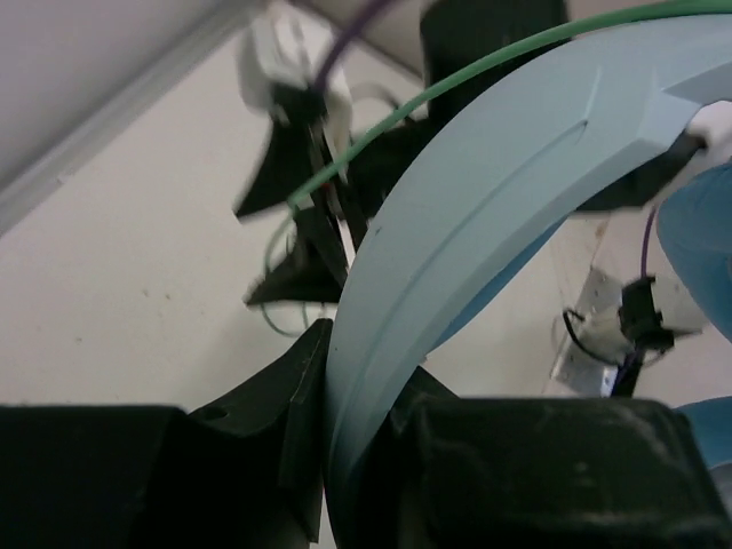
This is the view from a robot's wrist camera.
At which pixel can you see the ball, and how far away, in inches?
No ball in this image.
